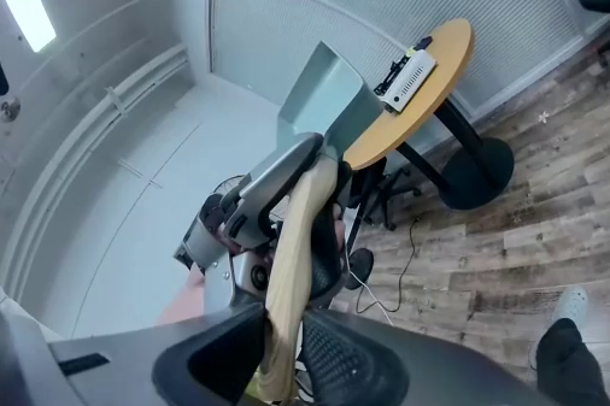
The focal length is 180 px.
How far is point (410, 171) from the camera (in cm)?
151.0
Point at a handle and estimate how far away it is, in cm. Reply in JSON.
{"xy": [289, 262], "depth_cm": 10.3}
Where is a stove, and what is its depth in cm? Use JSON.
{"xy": [408, 77], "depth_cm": 49.4}
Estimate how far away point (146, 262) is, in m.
1.318
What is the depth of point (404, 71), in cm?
49.4
